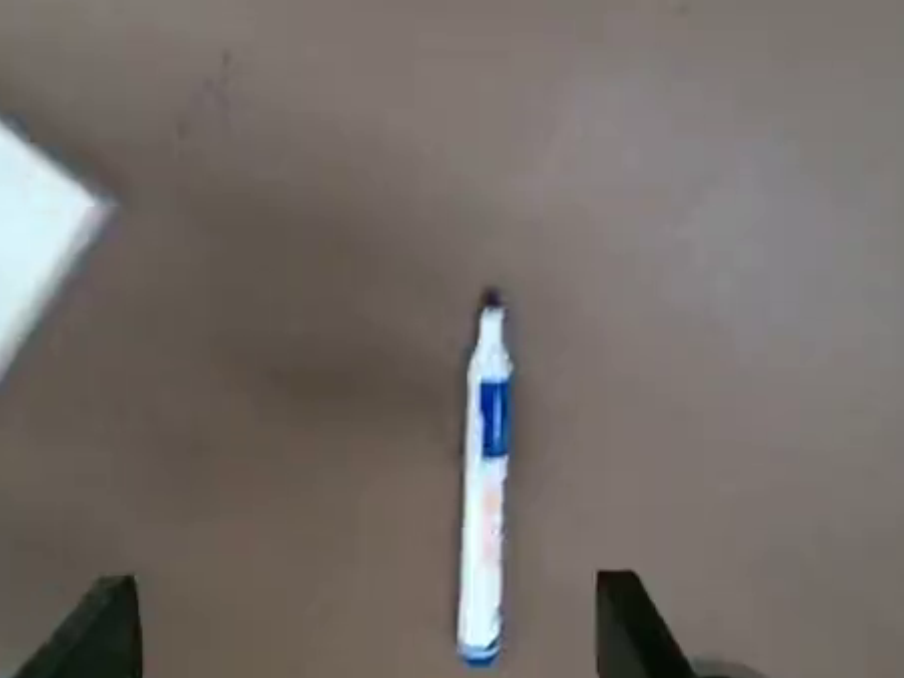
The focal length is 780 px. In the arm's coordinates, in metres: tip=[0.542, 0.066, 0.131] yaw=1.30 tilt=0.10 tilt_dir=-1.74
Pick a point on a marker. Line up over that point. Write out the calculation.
Marker: at (482, 482)
Spot straight below the gripper: (430, 414)
Error right in the image ≈ 0.018 m
Error up in the image ≈ -0.021 m
Image right, in the arm's axes = (cos(yaw), sin(yaw)) = (cos(1.30), sin(1.30)) = (0.267, 0.964)
Image up, in the arm's axes = (-sin(yaw), cos(yaw)) = (-0.964, 0.267)
Move = error right × image right + error up × image up = 0.018 × (0.267, 0.964) + (-0.021) × (-0.964, 0.267) = (0.025, 0.012) m
New position = tip + move = (0.542, 0.066) + (0.025, 0.012) = (0.567, 0.078) m
Distance to move = √(0.025² + 0.012²) = 0.028 m
Lined up to begin with (within 0.02 m)? 0.028 ≥ 0.02, so no
